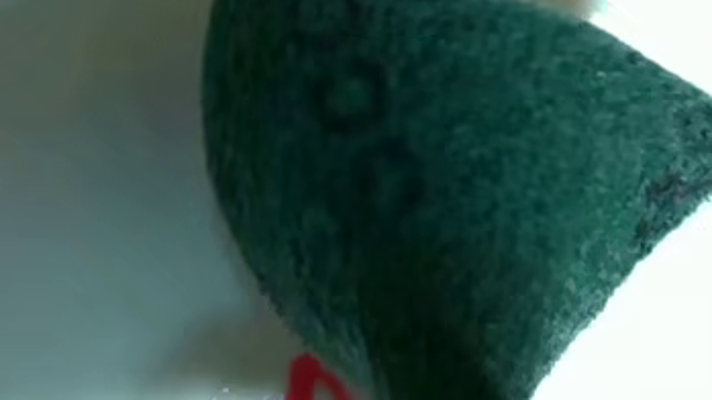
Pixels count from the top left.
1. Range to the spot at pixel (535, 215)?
I'd estimate 0.072 m.
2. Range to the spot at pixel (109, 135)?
I'd estimate 0.100 m.
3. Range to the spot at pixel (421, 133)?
I'd estimate 0.074 m.
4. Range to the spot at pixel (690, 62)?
I'd estimate 0.120 m.
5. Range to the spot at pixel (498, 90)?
I'd estimate 0.074 m.
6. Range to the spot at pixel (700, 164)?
I'd estimate 0.072 m.
